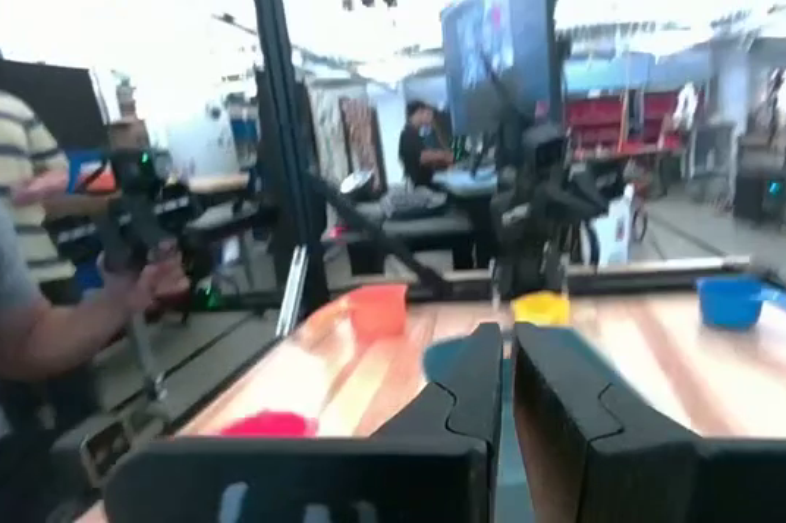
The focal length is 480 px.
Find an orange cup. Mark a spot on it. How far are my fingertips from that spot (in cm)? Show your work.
Where the fingertips would meet: pixel (508, 344), depth ≈ 10.9 cm
Orange cup: pixel (376, 301), depth ≈ 70.1 cm
Ahead = object depth − fingertip depth = 70.1 − 10.9 = 59.2 cm
Right of the fingertips ≈ -13.8 cm
Down from the fingertips ≈ 3.7 cm
Distance = √(ahead² + right² + down²) = √(59.2² + (-13.8)² + 3.7²) = 60.9 cm
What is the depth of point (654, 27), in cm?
424.9
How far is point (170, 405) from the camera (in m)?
0.53
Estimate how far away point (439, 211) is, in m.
1.24
